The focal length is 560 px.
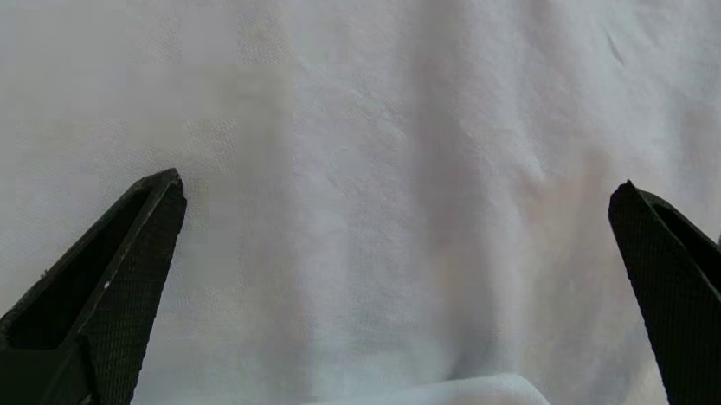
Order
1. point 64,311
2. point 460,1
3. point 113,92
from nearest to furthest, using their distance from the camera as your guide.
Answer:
1. point 64,311
2. point 113,92
3. point 460,1

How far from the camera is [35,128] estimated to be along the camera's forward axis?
10.5 cm

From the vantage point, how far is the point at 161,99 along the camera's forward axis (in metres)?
0.114

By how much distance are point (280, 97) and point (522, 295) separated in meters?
0.079

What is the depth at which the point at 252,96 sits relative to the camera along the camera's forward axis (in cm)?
12.2

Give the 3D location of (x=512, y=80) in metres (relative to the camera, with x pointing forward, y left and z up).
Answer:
(0.148, -0.040, 0.032)

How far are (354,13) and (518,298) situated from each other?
82mm

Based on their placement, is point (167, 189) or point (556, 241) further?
point (556, 241)

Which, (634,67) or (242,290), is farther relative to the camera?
(634,67)

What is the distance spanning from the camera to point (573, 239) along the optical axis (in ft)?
0.497

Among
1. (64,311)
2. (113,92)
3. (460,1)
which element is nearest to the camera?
(64,311)

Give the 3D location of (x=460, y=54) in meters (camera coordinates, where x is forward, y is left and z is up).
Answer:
(0.143, -0.025, 0.038)

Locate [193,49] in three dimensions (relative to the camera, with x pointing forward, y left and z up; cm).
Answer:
(11.7, 3.5, 3.2)

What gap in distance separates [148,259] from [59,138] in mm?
32

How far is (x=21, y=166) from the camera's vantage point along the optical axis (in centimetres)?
10.4

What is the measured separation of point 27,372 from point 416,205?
0.089 m

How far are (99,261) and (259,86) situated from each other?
0.170 feet

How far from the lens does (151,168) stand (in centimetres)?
11.3

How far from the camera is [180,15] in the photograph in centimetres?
11.7

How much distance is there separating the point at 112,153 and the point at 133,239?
27 mm

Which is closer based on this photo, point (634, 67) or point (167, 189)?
point (167, 189)

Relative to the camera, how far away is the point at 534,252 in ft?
0.481

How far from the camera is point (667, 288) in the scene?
9.6cm
